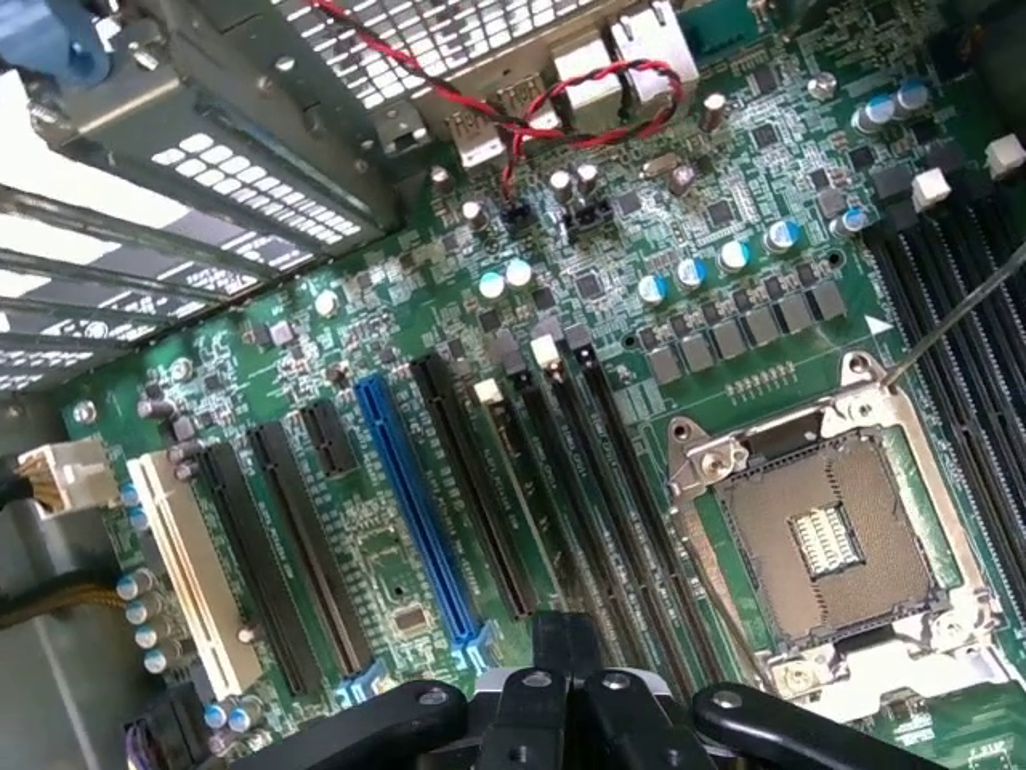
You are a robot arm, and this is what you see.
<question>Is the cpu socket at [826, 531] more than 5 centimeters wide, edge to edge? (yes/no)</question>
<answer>Yes.</answer>
